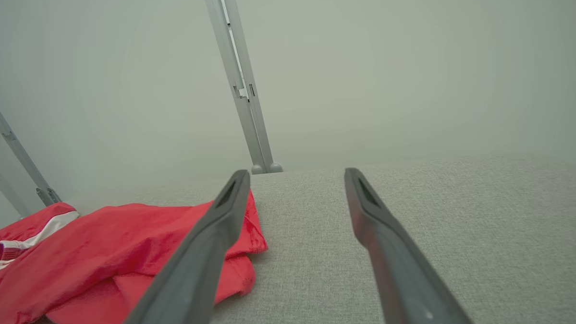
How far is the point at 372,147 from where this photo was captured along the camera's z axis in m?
0.711

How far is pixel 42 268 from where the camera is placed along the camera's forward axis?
0.258m

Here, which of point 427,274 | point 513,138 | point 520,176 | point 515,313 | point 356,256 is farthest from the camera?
point 513,138

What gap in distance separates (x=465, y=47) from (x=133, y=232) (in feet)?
2.531

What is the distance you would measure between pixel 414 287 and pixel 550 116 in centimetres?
86.1

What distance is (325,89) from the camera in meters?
0.653

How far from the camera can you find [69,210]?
42.6 cm

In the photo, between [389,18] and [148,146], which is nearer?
[389,18]

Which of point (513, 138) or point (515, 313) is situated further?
point (513, 138)

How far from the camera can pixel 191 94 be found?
724 millimetres

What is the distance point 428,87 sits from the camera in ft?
2.003

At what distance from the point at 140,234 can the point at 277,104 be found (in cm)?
51.1

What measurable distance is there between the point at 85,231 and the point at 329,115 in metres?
0.590

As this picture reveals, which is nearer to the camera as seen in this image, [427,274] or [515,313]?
[427,274]

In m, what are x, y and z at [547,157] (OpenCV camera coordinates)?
(0.422, -0.007, 0.365)

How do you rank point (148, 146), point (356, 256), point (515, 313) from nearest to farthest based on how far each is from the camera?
point (515, 313)
point (356, 256)
point (148, 146)

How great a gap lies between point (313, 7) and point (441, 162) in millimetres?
462

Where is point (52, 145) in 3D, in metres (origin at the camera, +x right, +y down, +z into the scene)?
(-0.944, -0.065, 0.907)

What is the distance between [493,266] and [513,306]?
1.52 inches

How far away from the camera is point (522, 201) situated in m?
0.279

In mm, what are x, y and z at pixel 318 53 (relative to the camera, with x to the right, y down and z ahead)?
(80, -287, 614)

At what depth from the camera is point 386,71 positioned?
1.996 ft

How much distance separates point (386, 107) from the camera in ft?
2.134
